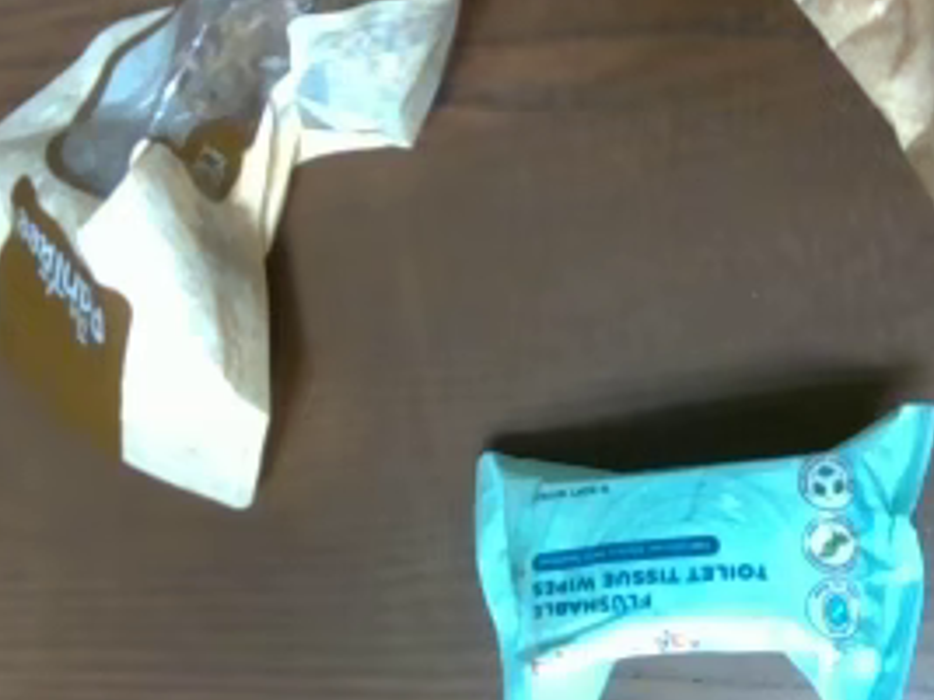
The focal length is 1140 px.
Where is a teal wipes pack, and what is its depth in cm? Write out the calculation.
Location: (711, 579)
Endpoints: (486, 600), (922, 573)
Size in the image = sqrt((922 - 486)^2 + (600 - 573)^2) = 437 px
Physical size: about 11.2 cm
Distance from the camera = focal length * physical size / size in the image = 1140 * 11.2 / 437 = 29.2 cm
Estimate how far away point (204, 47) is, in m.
0.311
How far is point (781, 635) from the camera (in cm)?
27.4
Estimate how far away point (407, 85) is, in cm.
30.0
